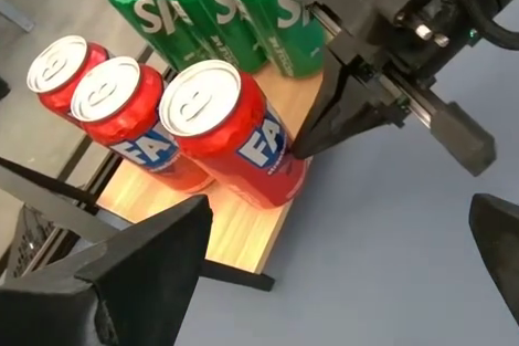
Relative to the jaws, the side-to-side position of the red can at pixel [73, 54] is 19.0 centimeters to the left.
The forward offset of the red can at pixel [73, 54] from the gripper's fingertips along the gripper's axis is 18.3 centimeters.
